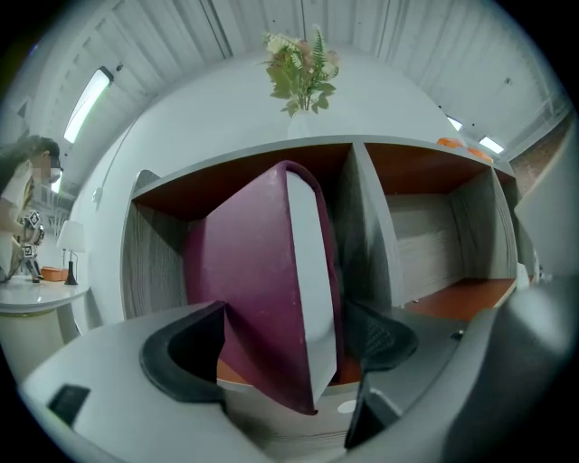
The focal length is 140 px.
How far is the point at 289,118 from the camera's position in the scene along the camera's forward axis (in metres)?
0.304

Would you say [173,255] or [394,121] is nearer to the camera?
[173,255]

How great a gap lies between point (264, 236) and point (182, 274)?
0.266 meters

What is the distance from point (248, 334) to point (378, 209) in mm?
133

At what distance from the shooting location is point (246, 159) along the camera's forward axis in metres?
0.120

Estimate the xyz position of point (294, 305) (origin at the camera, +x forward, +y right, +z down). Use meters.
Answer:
(0.064, 0.003, 0.037)

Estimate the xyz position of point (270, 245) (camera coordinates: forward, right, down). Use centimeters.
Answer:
(6.5, -0.9, 0.7)

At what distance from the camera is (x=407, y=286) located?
186 millimetres

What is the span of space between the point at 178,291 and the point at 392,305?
316 millimetres

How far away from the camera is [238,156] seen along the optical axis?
117 mm

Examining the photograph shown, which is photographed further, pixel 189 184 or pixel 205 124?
pixel 205 124

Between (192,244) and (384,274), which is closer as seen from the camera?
(384,274)

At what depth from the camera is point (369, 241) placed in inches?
4.36

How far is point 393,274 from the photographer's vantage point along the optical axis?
0.273 feet

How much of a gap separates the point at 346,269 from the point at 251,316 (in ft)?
0.492

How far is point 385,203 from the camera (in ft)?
0.306

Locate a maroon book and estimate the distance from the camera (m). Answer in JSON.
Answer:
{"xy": [259, 298], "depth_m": 0.066}

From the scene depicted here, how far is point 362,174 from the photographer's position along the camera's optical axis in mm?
104
